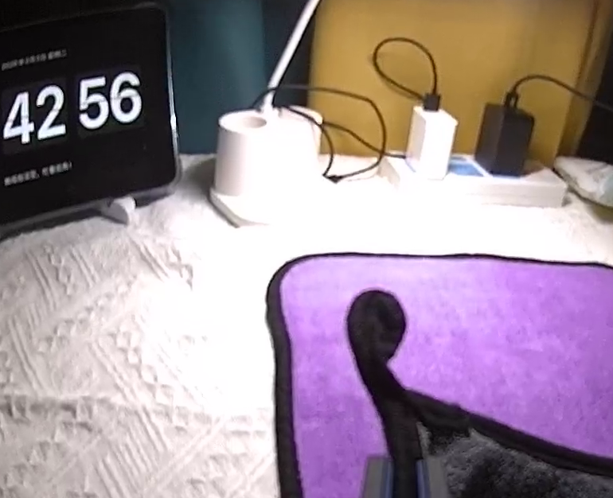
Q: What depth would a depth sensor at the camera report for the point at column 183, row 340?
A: 27.5 centimeters
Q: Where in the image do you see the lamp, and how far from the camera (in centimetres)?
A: column 244, row 172, 40.7 centimeters
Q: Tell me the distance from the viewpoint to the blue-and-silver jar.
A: not visible
